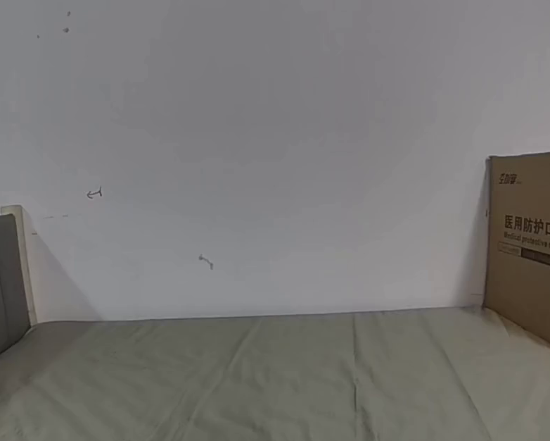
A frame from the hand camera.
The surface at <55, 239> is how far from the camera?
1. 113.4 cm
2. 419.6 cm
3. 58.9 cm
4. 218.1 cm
1. 113.4 cm
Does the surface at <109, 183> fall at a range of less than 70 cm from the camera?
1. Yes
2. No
2. No
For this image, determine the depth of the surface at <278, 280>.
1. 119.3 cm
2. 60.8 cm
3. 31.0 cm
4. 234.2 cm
1. 119.3 cm
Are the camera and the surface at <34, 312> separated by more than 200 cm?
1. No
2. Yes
1. No
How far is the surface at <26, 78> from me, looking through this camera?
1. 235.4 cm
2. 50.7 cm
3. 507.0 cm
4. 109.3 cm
4. 109.3 cm
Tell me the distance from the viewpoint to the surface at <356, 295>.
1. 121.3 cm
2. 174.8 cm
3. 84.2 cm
1. 121.3 cm
